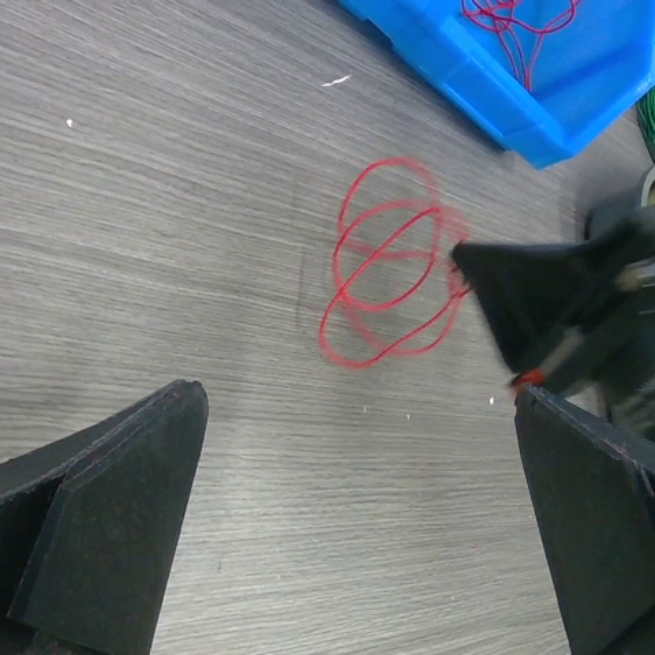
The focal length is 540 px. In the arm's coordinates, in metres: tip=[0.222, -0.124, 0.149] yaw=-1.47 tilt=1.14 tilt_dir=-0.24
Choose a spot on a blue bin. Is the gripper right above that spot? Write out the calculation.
Blue bin: pixel (597, 64)
Where the gripper would land: (191, 402)
Offset right in the picture ≈ 0.253 m
Offset up in the picture ≈ 0.243 m
Picture right, in the arm's axes = (cos(yaw), sin(yaw)) = (cos(-1.47), sin(-1.47)) = (0.101, -0.995)
Picture up, in the arm's axes = (-sin(yaw), cos(yaw)) = (0.995, 0.101)
Move = offset right * picture right + offset up * picture up = 0.253 * (0.101, -0.995) + 0.243 * (0.995, 0.101) = (0.267, -0.227) m
Target = tip + move = (0.222, -0.124) + (0.267, -0.227) = (0.489, -0.351) m
Length of the move = sqrt(0.267^2 + (-0.227)^2) = 0.350 m
Lined up (within 0.02 m)? 0.350 >= 0.02, so no
